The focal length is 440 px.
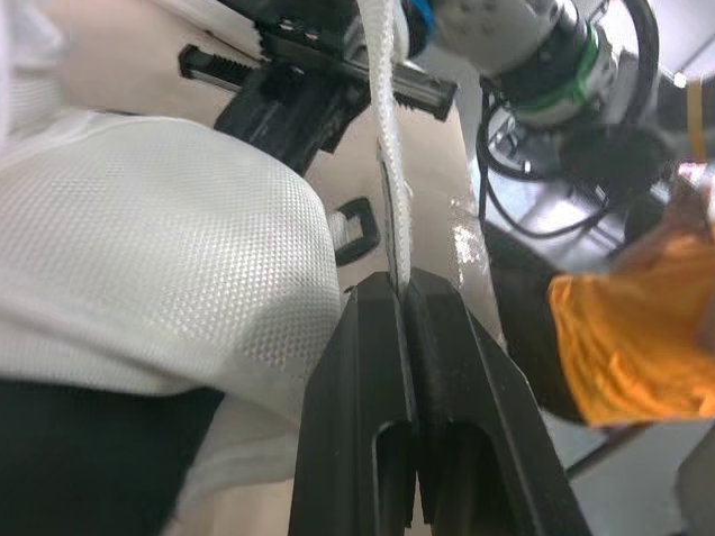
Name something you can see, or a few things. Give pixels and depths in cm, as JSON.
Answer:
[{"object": "orange mass", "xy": [627, 334], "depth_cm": 84.9}]

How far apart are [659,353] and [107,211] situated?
3.168 feet

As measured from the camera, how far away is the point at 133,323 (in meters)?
0.078

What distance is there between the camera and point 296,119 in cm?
15.9

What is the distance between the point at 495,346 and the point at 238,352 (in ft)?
0.143

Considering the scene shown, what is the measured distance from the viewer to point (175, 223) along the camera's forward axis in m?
0.092

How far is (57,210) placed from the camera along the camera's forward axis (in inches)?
3.43

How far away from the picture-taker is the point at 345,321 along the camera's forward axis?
7.0 cm

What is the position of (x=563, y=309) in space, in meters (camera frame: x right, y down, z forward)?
(0.418, 0.084, 0.898)

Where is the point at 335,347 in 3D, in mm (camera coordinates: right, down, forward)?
(-3, 12, 67)

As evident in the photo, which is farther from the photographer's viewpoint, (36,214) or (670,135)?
(670,135)

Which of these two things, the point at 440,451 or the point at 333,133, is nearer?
the point at 440,451

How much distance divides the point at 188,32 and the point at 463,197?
0.788 ft

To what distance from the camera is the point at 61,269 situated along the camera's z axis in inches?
3.16

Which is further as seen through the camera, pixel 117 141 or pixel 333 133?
pixel 333 133

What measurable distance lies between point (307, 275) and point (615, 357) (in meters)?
0.917

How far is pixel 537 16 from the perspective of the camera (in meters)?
0.204

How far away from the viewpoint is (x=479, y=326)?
0.071m
